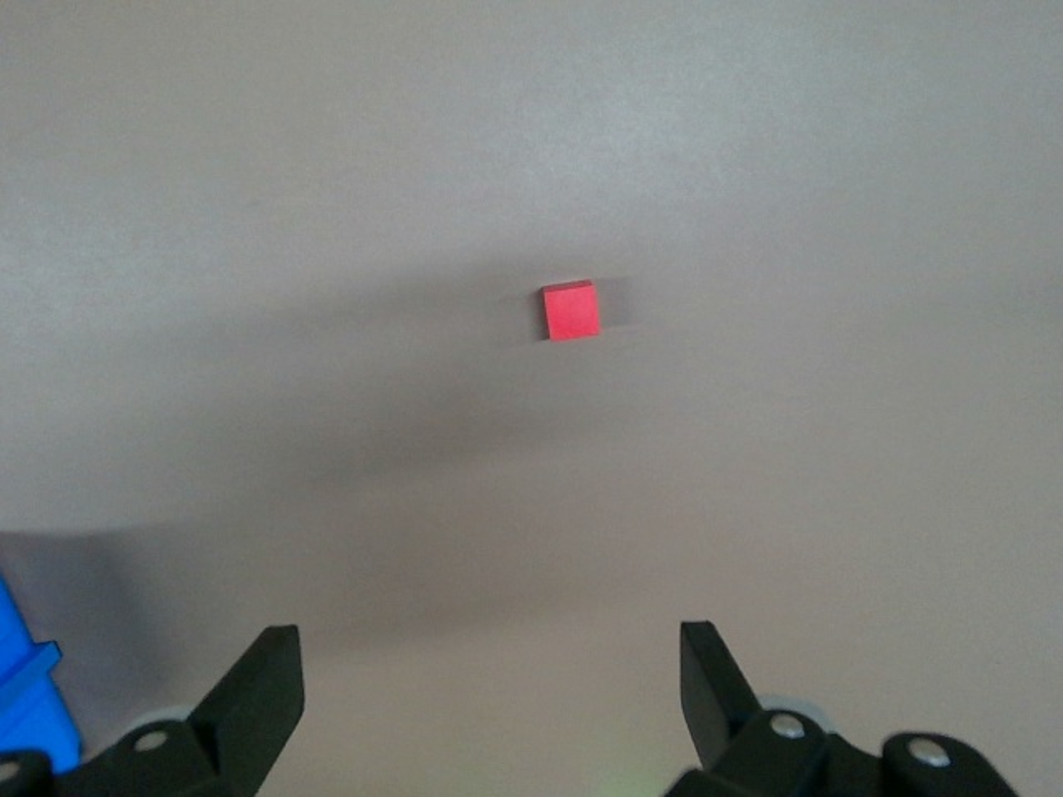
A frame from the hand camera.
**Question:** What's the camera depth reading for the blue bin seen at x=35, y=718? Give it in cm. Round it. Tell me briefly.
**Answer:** It's about 55 cm away.

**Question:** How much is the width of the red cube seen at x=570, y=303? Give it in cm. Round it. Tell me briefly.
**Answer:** I'd estimate 4 cm.

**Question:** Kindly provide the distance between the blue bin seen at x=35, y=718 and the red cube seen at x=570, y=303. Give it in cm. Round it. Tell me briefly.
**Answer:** Close to 58 cm.

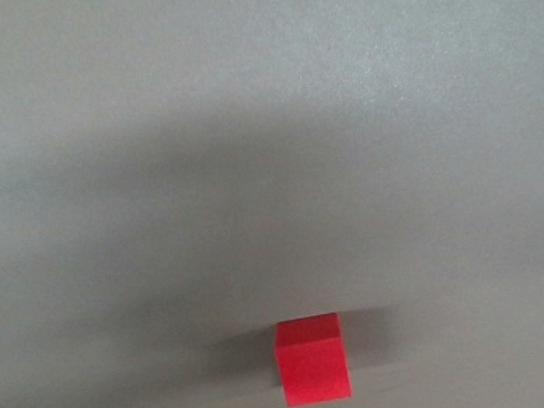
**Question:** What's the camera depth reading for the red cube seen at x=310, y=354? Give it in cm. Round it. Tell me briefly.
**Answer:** It's about 28 cm away.

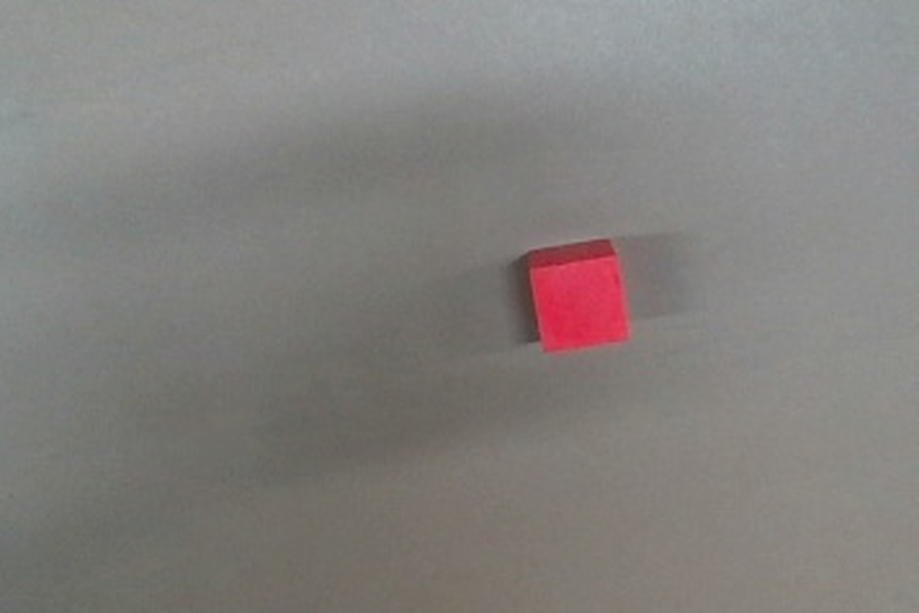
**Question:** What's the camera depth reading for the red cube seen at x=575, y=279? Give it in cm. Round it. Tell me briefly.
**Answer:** It's about 39 cm away.

